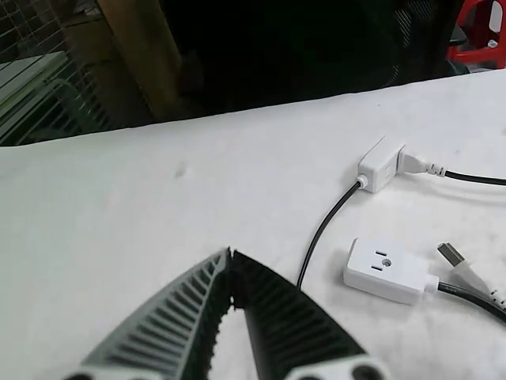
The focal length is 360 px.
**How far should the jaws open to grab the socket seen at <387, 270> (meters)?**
Probably around 0.034 meters.

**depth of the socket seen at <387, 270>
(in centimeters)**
The depth is 22.7 centimeters.

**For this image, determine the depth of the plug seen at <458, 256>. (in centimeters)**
Its depth is about 22.8 centimeters.

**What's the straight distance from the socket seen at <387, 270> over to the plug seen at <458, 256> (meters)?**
About 0.046 meters, straight-line.

